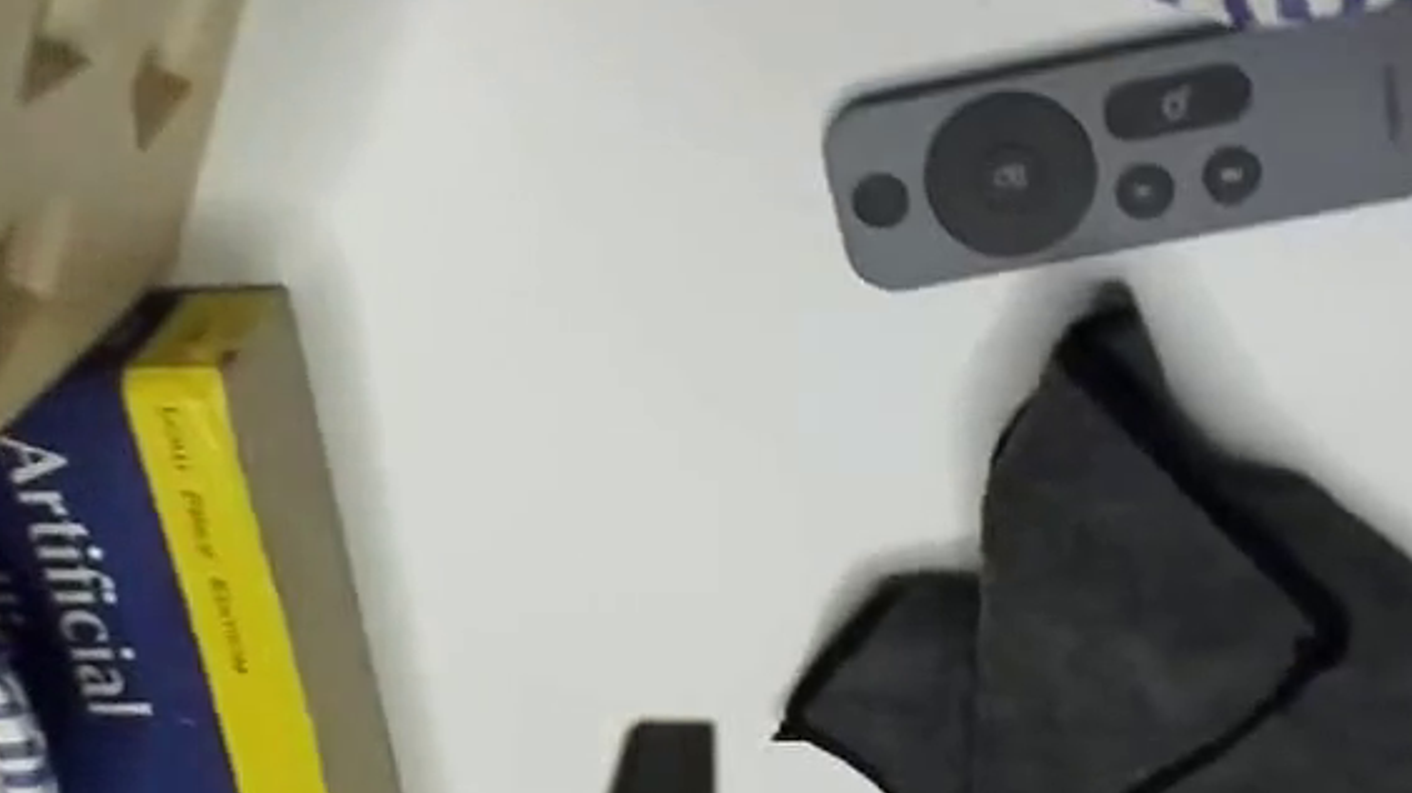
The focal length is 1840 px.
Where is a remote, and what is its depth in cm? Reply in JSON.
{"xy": [1142, 141], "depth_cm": 41.9}
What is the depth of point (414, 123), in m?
0.434
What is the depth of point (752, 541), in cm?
48.7
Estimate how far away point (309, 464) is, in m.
0.471
